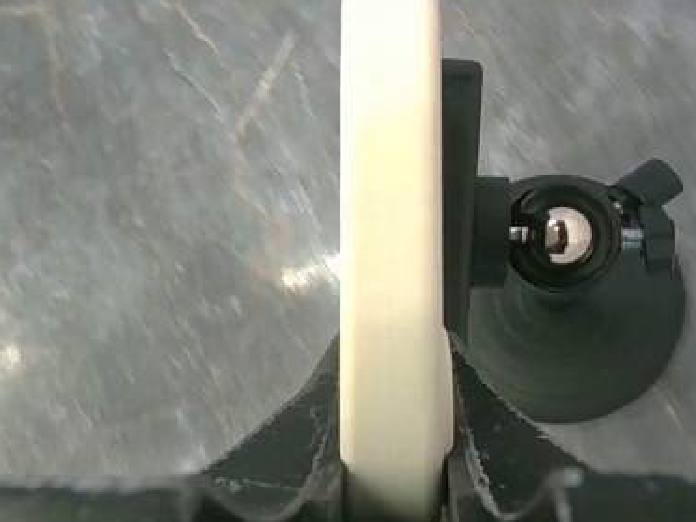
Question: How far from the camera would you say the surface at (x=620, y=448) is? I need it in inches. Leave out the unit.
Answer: 12.3

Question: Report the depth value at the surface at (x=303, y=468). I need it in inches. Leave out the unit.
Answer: 3.3

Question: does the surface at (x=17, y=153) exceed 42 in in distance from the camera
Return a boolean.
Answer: False

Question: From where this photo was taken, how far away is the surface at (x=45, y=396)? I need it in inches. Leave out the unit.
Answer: 16.1

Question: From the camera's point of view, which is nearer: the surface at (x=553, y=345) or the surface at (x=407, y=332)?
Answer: surface at (x=407, y=332)

